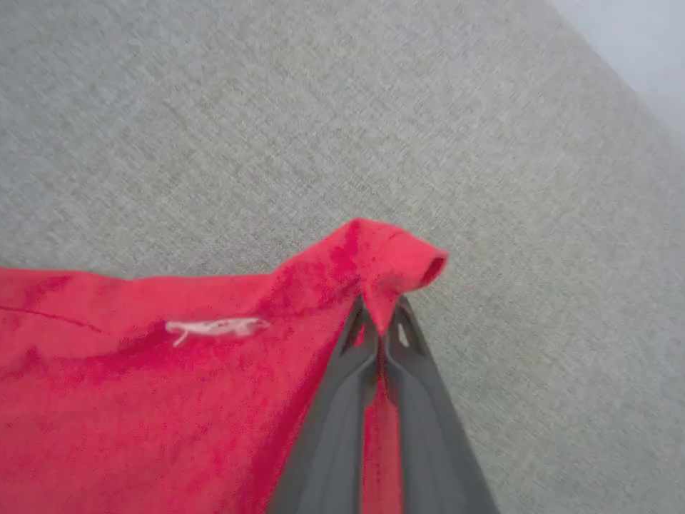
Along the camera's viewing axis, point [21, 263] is 0.14 m out.
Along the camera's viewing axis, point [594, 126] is 0.18 m out.
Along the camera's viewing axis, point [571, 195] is 0.16 m out.
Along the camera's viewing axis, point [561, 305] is 0.15 m out.
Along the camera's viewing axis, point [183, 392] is 0.12 m out.
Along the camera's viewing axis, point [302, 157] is 0.16 m out.
